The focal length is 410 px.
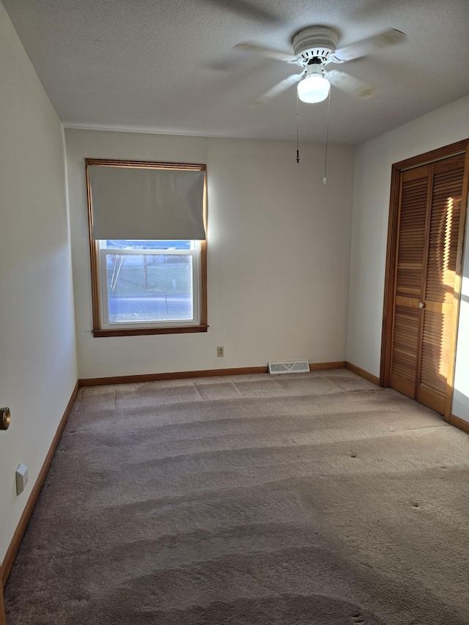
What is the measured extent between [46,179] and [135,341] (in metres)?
1.85

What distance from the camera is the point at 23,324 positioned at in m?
2.09

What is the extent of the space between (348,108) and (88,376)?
3.42 metres

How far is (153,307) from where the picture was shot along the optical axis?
4.26 metres

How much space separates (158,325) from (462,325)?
109 inches

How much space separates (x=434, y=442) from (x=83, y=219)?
357 cm

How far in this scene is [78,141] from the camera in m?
3.84

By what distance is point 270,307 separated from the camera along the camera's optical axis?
4.53 metres

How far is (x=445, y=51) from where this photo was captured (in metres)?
2.34

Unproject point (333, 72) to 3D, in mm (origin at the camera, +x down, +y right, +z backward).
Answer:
(-1538, 631, -2611)

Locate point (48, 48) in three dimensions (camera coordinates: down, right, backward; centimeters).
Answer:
(-150, -106, -232)

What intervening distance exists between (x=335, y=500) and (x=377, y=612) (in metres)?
0.70

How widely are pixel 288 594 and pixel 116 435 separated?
1816 mm

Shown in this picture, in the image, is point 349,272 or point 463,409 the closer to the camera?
point 463,409

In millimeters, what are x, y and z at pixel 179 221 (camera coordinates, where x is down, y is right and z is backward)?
(-918, -559, -4125)

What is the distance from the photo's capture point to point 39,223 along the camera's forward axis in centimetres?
256

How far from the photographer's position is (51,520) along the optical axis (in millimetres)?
2064

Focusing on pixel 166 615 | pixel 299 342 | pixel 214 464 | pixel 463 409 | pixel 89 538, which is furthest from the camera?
pixel 299 342

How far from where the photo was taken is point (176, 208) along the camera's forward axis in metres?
4.11

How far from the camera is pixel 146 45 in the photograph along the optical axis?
89.9 inches

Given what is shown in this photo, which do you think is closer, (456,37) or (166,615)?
(166,615)

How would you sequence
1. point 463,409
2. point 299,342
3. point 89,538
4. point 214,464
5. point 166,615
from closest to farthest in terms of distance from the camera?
point 166,615 < point 89,538 < point 214,464 < point 463,409 < point 299,342

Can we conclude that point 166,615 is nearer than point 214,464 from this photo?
Yes
